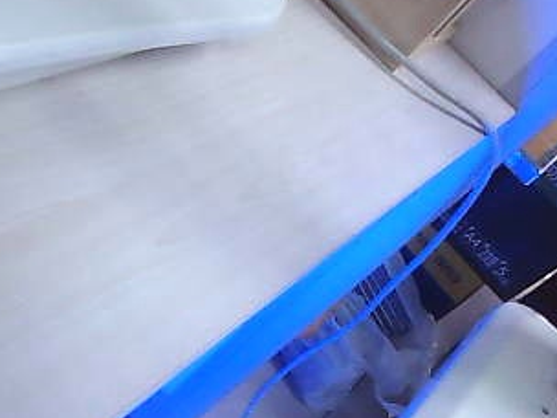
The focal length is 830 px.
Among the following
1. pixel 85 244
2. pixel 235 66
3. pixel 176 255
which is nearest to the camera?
pixel 85 244

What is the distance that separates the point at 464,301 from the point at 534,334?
103.8 centimetres

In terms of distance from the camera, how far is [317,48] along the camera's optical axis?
0.634m

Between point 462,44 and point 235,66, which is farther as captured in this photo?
point 462,44

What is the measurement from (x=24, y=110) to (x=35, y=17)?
5.9 centimetres

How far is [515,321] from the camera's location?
540mm

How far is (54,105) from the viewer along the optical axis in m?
0.431

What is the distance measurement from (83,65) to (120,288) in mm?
144

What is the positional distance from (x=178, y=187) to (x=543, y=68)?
1.314ft

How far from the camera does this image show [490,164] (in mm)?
731

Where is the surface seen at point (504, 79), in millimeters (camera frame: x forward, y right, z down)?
(746, 195, -113)

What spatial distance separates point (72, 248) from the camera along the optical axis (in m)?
0.385

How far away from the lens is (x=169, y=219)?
17.05 inches

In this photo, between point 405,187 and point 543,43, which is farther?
point 543,43

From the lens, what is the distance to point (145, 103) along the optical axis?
47.6 cm

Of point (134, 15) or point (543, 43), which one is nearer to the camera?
point (134, 15)

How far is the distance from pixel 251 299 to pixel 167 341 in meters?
0.064

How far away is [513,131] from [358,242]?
27.2 cm

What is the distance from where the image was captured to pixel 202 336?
0.401 m

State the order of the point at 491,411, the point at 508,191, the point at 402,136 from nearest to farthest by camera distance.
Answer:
the point at 491,411
the point at 402,136
the point at 508,191

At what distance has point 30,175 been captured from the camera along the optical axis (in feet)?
1.293

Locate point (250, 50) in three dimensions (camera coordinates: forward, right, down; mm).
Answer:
(576, -20, -110)

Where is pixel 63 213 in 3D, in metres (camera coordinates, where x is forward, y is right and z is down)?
(0.393, -0.103, 0.002)
